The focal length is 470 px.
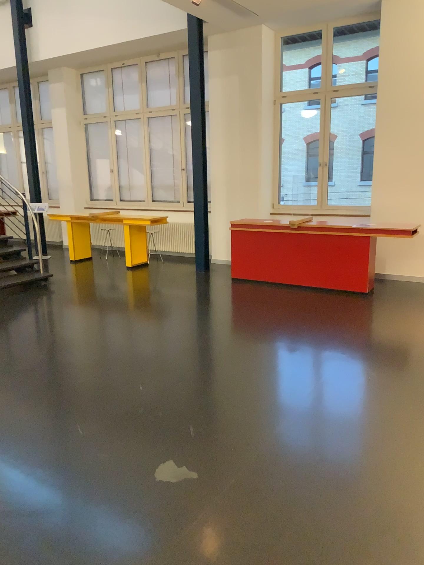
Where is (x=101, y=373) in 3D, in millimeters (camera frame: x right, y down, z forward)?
(-888, 784, 3807)

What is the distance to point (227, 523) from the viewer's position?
2137 millimetres

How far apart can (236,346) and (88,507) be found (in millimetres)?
2317

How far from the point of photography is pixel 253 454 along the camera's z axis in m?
2.67

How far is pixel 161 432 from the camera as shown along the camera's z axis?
2.92 metres

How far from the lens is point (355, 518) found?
2.16 meters

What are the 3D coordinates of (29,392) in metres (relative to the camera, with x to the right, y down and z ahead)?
(-1.35, 0.86, 3.48)

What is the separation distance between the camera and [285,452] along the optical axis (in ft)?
8.78

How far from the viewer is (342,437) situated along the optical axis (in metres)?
2.81

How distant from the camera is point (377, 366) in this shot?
12.5ft

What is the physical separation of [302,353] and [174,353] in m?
1.14

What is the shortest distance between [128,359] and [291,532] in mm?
2315

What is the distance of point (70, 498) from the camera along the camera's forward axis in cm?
232

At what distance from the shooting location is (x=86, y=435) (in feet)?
9.50

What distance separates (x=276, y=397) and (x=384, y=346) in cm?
140

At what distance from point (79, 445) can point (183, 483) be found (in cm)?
73

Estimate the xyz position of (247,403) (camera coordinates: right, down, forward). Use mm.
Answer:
(252, 888, 3268)
